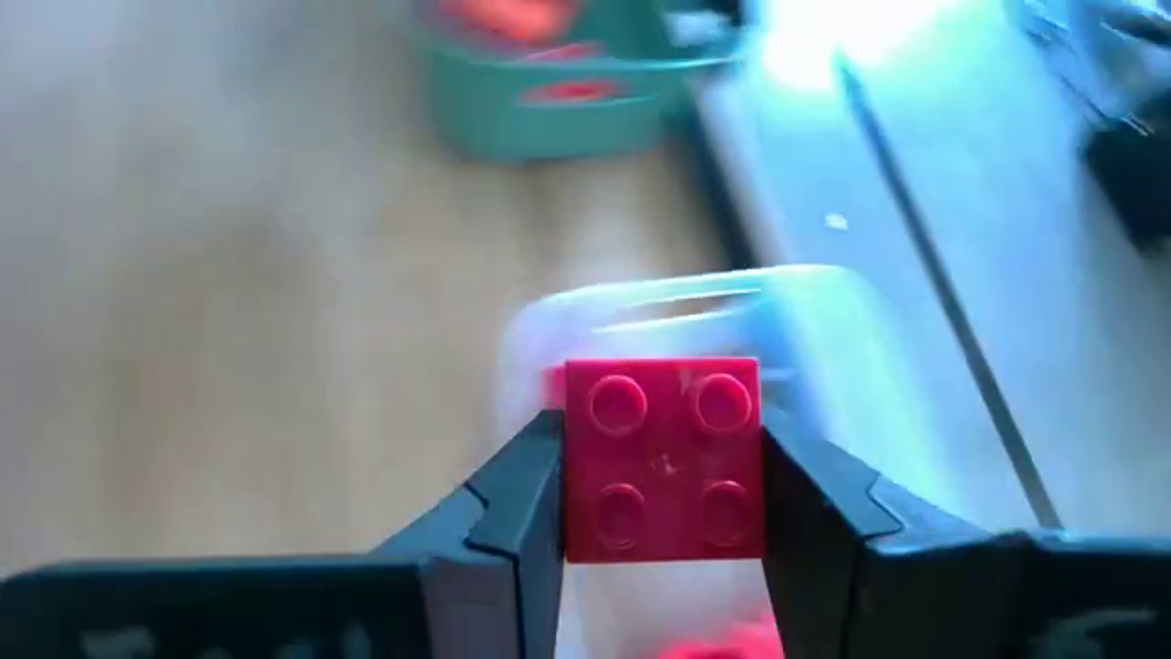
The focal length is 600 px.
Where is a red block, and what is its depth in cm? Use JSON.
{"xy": [665, 502], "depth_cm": 8.8}
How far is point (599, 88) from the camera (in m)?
0.25
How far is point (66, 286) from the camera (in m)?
0.20
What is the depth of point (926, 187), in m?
0.38
